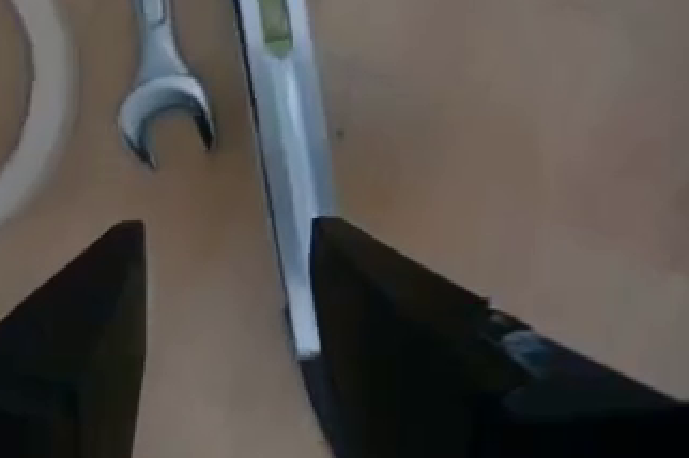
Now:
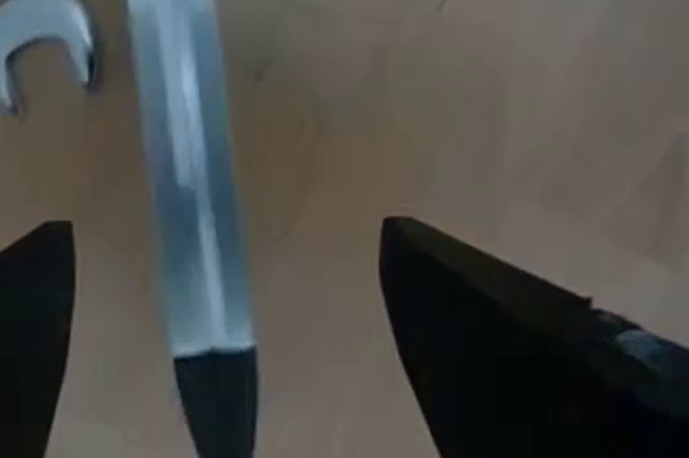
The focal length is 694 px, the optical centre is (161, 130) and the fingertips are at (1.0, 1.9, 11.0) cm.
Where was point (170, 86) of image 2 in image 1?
[287, 147]
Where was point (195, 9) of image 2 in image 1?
[303, 87]
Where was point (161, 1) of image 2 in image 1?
[278, 83]
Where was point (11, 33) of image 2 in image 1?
[147, 110]
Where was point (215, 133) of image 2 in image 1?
[322, 184]
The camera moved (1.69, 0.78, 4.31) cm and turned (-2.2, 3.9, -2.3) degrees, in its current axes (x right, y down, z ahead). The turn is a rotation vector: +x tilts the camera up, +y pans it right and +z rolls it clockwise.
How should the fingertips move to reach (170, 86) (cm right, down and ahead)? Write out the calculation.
Same point in image 1: (287, 147)
Lens distortion: small
Without the rotation = (287, 147) rotated by (2.2, -3.9, 2.3) degrees = (238, 124)
Shift in x = 238 − 170 = 68 px
Pixels from centre = 238 − 161 = 77 px
Depth = (focal length × move right − pixels from centre × move ahead) / shift = (694 × 1.69 − 77 × 4.31) / 68 = (1172.86 − 331.87) / 68 = 840.99 / 68 = 12.4 cm
Right of the camera = (x − centre x) × depth / focal length = (170 − 161) × 12.4 / 694 = 0.2 cm
Down from the camera = (y − centre y) × depth / focal length = (86 − 130) × 12.4 / 694 = -0.8 cm
Offset = (right, down, depth) − fingertips = (0.2, -0.8, 12.4) − (1.0, 1.9, 11.0) = (-0.8, -2.7, 1.4) cm
Between the fingers? no
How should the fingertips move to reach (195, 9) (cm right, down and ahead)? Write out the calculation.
Same point in image 1: (303, 87)
Lens distortion: small
Without the rotation = (303, 87) rotated by (2.2, -3.9, 2.3) degrees = (257, 66)
Shift in x = 257 − 195 = 62 px
Pixels from centre = 257 − 161 = 96 px
Depth = (focal length × move right − pixels from centre × move ahead) / shift = (694 × 1.69 − 96 × 4.31) / 62 = (1172.86 − 413.76) / 62 = 759.1 / 62 = 12.2 cm
Right of the camera = (x − centre x) × depth / focal length = (195 − 161) × 12.2 / 694 = 0.6 cm
Down from the camera = (y − centre y) × depth / focal length = (9 − 130) × 12.2 / 694 = -2.1 cm
Offset = (right, down, depth) − fingertips = (0.6, -2.1, 12.2) − (1.0, 1.9, 11.0) = (-0.4, -4.0, 1.2) cm
Between the fingers? no
